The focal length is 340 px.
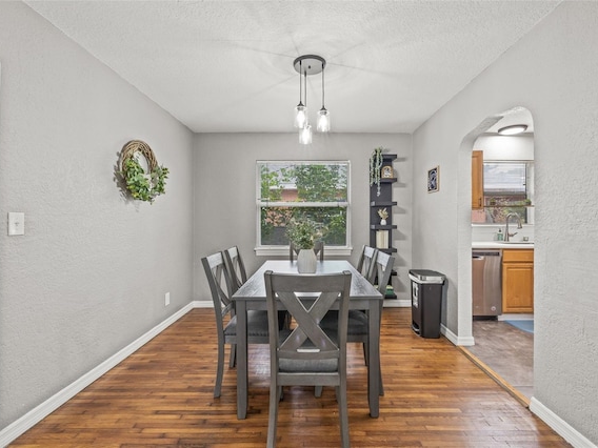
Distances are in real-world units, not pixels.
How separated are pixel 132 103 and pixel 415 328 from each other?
3.65 m

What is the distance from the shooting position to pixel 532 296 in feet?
13.1

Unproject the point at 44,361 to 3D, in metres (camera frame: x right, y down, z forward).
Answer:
(-1.58, 0.86, 2.21)

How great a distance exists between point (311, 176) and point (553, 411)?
3.66 m

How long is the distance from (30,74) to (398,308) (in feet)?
14.6

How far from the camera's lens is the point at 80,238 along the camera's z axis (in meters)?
2.56

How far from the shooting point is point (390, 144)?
4.80 metres

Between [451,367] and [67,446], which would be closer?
[67,446]

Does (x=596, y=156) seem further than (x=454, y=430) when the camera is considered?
No

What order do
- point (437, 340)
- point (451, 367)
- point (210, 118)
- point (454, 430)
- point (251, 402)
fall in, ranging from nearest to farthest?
point (454, 430), point (251, 402), point (451, 367), point (437, 340), point (210, 118)

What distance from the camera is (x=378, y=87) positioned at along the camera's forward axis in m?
3.19

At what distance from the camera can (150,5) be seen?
6.70ft

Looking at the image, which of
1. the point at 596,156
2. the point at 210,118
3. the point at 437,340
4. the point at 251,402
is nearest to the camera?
the point at 596,156

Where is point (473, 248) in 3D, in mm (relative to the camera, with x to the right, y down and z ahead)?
(2098, 298, 4050)

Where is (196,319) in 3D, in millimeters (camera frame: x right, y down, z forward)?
(-1264, 1180, 4309)

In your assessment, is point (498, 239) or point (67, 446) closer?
point (67, 446)

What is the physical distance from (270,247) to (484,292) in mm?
2795

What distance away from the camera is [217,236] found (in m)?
4.89

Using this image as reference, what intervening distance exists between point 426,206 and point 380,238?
0.75m

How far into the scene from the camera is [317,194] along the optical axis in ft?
16.0

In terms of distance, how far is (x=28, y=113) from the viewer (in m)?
2.09

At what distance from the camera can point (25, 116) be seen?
206cm

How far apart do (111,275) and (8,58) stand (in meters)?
1.65
